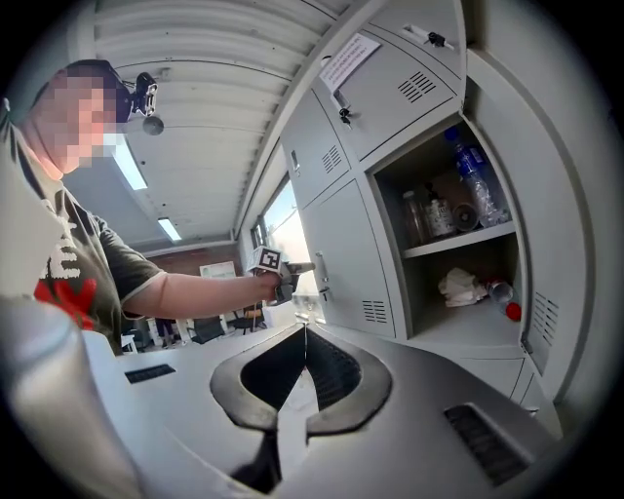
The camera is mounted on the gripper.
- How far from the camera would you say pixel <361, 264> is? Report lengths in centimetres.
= 37.3
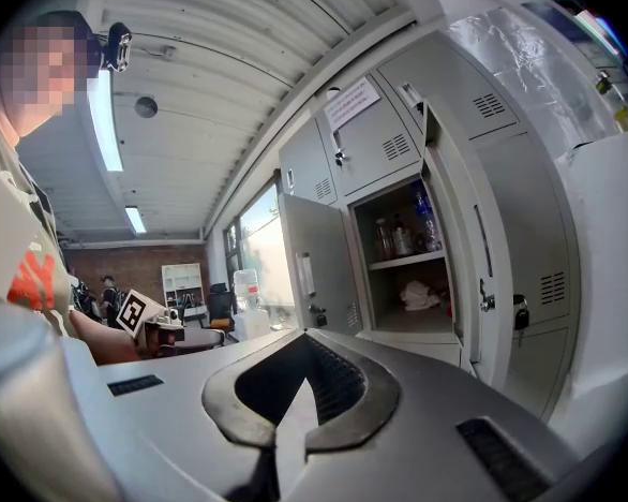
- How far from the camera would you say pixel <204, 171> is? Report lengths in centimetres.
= 203.5
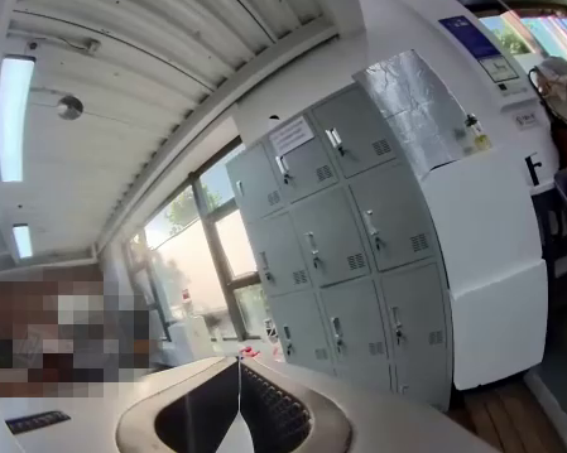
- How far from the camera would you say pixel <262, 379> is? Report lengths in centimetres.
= 7.5
